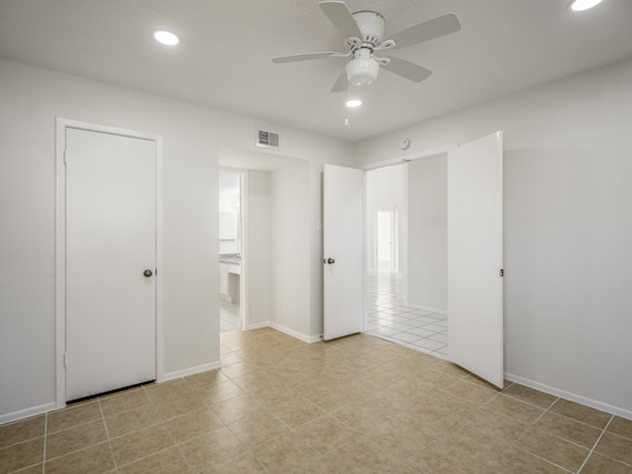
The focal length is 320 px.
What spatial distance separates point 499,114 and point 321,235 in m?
2.32

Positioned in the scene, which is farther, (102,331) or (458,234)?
(458,234)

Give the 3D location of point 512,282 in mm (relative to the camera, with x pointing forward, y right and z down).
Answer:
(3042, 1831, 425)

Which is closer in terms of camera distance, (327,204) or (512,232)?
(512,232)

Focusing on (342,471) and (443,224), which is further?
(443,224)

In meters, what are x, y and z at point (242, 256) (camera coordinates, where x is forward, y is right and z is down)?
(4.64, -1.06, 0.29)

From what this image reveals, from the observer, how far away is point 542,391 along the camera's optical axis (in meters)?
2.83

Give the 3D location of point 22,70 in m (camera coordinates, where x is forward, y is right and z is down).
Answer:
(2.38, -2.20, -1.25)

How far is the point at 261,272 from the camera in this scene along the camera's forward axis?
4.76m

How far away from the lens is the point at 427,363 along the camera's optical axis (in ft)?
11.2

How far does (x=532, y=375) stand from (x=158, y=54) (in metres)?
4.03

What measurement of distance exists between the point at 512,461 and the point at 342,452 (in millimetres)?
1012

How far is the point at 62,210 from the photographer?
2.52 m

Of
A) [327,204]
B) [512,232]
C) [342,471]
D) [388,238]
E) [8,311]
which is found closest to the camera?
[342,471]

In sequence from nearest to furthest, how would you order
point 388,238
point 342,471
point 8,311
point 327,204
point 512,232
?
point 342,471
point 8,311
point 512,232
point 327,204
point 388,238

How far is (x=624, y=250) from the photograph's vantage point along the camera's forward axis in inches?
96.1

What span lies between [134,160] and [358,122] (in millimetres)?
2410

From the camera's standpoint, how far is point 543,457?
1990 millimetres

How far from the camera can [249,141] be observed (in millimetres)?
3547

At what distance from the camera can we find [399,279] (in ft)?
29.8

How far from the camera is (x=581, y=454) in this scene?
2024 millimetres

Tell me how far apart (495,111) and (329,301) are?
8.97 feet

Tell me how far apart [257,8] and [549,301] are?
315cm
